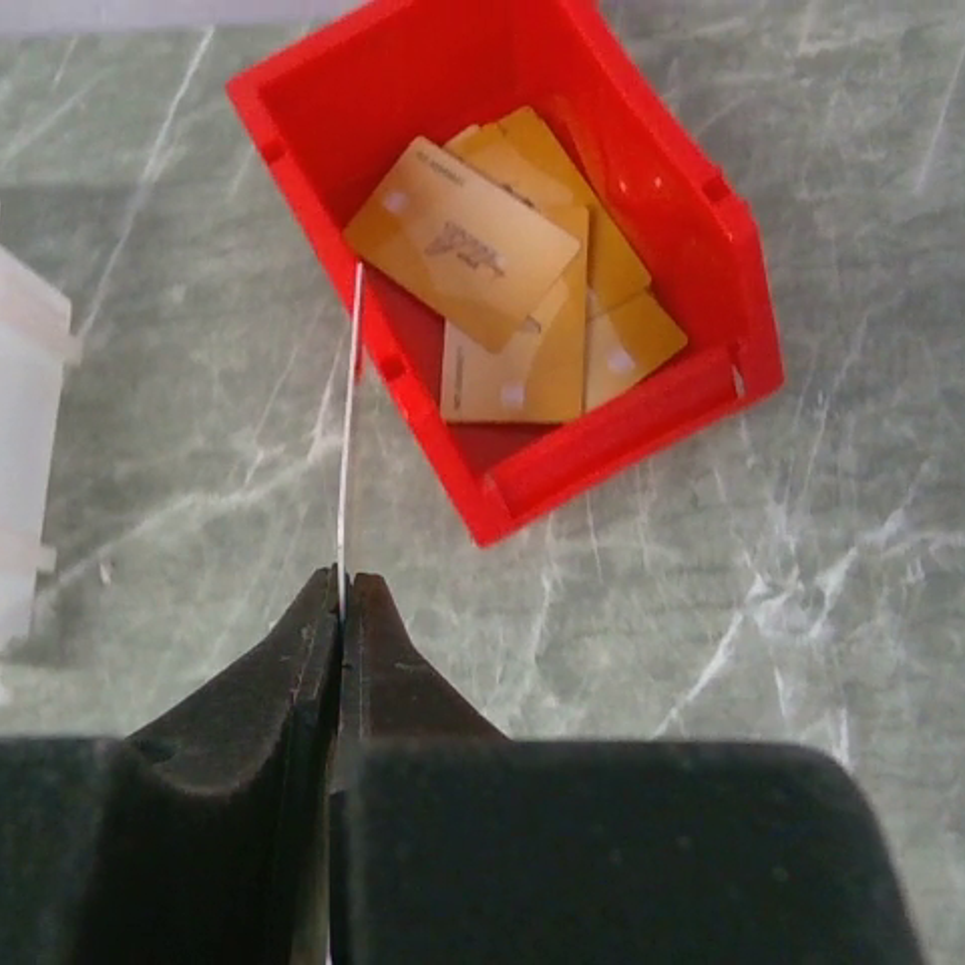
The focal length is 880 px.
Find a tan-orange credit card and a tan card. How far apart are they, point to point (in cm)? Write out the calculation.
Tan-orange credit card: pixel (469, 250), depth ≈ 34.6 cm
Tan card: pixel (634, 336), depth ≈ 33.2 cm
Gap across the image ≈ 7.1 cm
Depth gap = 34.6 − 33.2 = 1.4 cm
Distance = √(gap across the image² + depth gap²) = √(7.1² + 1.4²) = 7.2 cm
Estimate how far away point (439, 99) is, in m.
0.348
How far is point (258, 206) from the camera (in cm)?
38.1
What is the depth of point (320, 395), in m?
0.358
